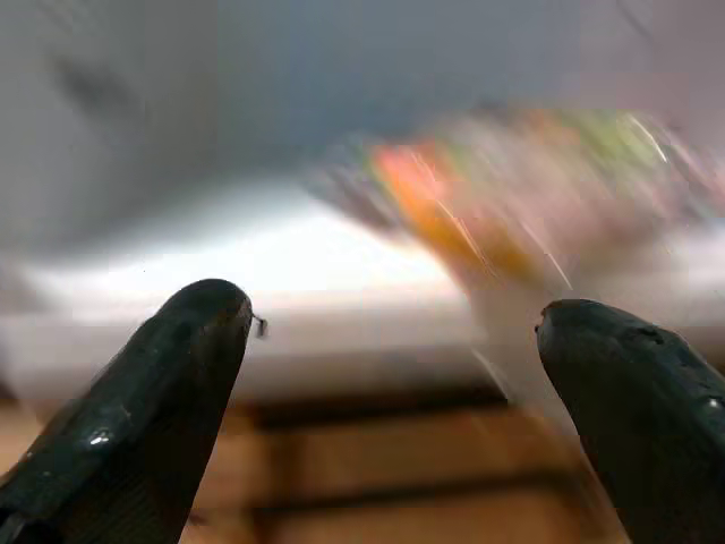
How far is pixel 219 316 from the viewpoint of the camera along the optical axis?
0.264 feet

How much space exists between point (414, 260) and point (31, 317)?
0.403ft

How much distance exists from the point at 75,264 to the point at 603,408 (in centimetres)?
17.1

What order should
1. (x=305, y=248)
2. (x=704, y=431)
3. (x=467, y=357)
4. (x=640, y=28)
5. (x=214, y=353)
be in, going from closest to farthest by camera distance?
(x=704, y=431), (x=214, y=353), (x=467, y=357), (x=305, y=248), (x=640, y=28)

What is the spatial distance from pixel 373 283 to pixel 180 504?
0.099 meters

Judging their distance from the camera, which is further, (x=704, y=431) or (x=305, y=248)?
(x=305, y=248)

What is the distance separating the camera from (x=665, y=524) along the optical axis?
65mm

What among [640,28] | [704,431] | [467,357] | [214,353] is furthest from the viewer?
[640,28]

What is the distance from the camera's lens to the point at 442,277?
15.2 centimetres

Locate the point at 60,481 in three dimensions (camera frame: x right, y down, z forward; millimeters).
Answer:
(-34, 24, 51)

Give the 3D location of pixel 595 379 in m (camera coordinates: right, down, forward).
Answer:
(0.040, 0.019, 0.078)

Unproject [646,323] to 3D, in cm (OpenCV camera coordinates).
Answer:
(4.7, 0.9, 7.5)

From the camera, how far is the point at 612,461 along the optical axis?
0.076m

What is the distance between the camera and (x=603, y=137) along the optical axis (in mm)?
187

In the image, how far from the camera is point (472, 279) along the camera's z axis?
0.491 ft

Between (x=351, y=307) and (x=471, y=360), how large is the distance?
0.043 meters

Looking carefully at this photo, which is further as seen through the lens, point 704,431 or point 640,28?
point 640,28

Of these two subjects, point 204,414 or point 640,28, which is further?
point 640,28

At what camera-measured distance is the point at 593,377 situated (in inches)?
3.12

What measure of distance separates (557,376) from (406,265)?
2.96 inches

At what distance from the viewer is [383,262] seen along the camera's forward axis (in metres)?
0.164

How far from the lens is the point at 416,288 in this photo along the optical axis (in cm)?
15.4

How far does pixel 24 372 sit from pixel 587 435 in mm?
147
